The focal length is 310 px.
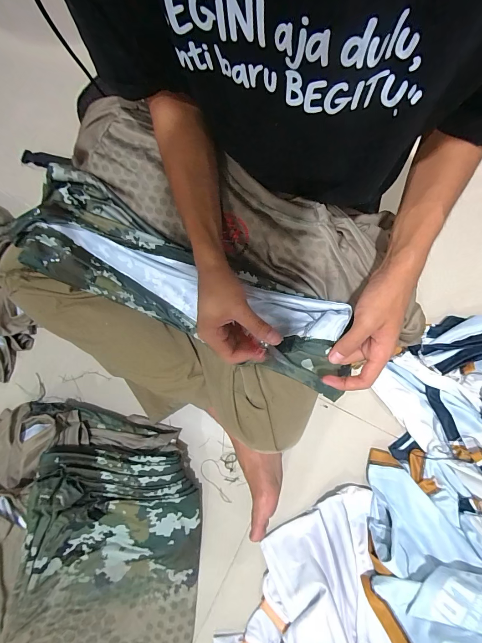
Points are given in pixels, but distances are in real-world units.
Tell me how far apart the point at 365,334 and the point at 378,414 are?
1.051 ft

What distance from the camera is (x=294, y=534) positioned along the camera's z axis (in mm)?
536

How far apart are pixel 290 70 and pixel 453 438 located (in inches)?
22.20

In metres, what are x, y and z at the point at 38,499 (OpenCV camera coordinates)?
(-0.310, 0.272, 0.472)

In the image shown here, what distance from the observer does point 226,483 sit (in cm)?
56.8

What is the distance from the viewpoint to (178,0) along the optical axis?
0.769 feet

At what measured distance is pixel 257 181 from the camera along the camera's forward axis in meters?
0.436

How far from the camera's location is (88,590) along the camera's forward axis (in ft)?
1.646

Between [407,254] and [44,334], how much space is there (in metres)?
0.659

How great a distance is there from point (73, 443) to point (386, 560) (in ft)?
1.725

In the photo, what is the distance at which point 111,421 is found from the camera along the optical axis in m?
0.557

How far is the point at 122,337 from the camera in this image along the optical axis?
1.586 ft

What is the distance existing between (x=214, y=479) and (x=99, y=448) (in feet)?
0.691

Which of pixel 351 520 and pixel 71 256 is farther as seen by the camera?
pixel 351 520

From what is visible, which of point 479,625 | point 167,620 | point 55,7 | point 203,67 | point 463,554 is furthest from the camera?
point 55,7

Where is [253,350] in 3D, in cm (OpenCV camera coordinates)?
(1.6, 3.6, 38.7)

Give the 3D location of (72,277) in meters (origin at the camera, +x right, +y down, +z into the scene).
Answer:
(-0.242, -0.062, 0.440)

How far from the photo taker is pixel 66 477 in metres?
0.475

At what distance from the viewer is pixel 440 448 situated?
1.709 ft

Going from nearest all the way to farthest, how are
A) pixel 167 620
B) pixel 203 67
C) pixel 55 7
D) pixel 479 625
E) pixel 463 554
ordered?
pixel 203 67, pixel 479 625, pixel 463 554, pixel 167 620, pixel 55 7

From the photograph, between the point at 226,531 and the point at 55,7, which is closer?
the point at 226,531

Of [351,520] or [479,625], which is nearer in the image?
[479,625]

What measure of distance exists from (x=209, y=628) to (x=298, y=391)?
1.523ft
